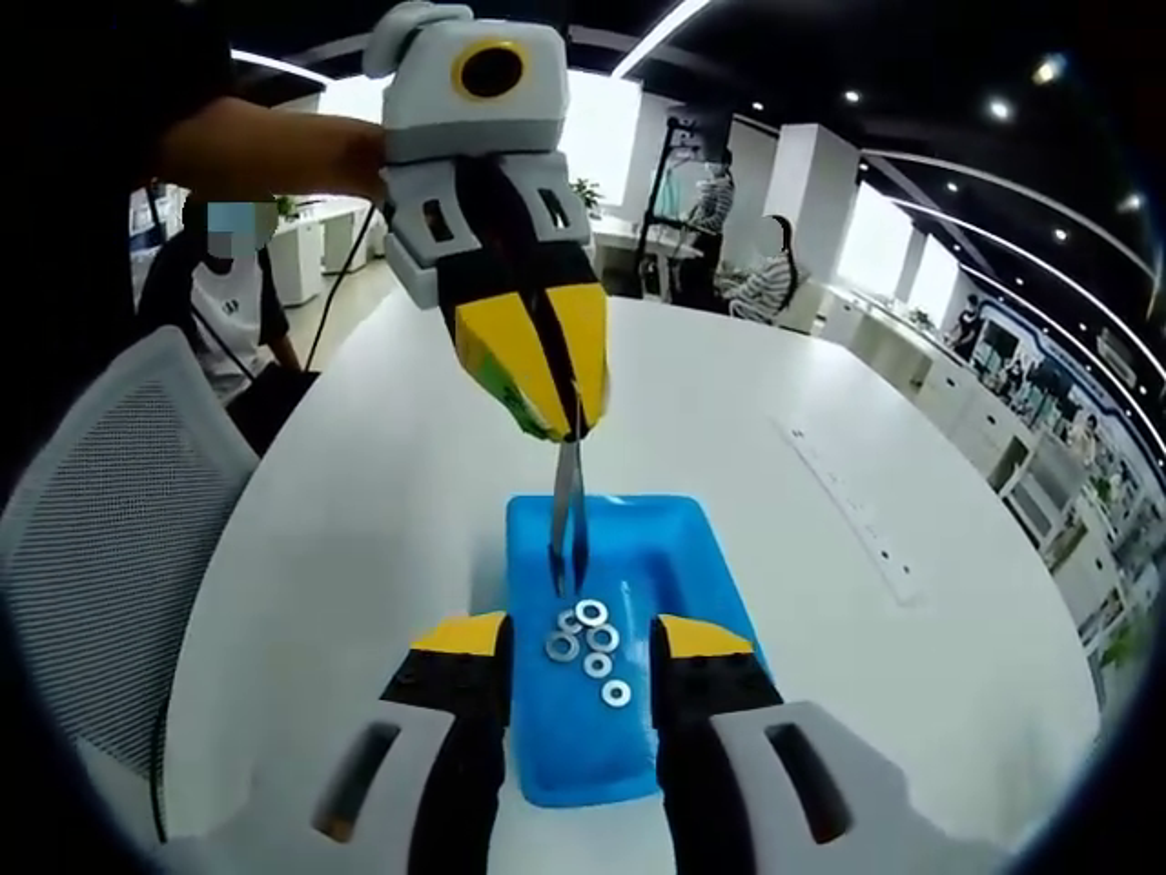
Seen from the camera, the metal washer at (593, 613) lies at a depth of 22 centimeters.
